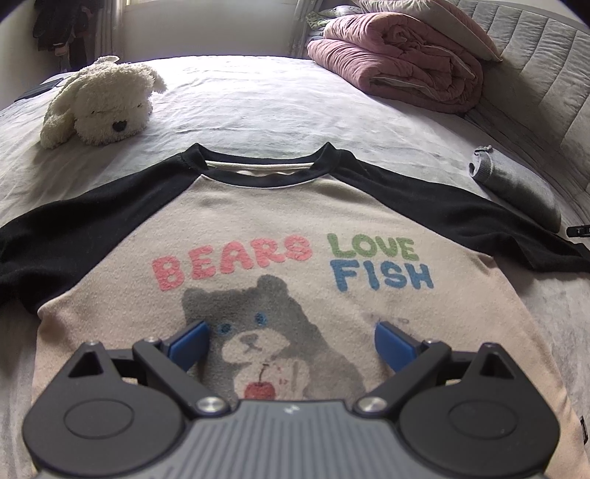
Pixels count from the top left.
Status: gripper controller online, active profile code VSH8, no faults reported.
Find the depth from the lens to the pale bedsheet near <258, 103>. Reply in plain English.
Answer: I'd estimate 0.444 meters.
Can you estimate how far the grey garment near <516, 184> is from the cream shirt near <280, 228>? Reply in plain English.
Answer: Close to 0.398 meters.
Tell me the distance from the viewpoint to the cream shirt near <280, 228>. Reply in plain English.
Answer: Somewhere near 0.211 meters.
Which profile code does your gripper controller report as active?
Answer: VSH8
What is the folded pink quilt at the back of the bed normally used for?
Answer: It is normally used to keep someone warm while they sleep.
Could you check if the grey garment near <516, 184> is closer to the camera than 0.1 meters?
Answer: No
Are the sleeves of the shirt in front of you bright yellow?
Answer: No, the shirt's sleeves are black.
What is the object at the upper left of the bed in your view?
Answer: A fluffy white stuffed animal
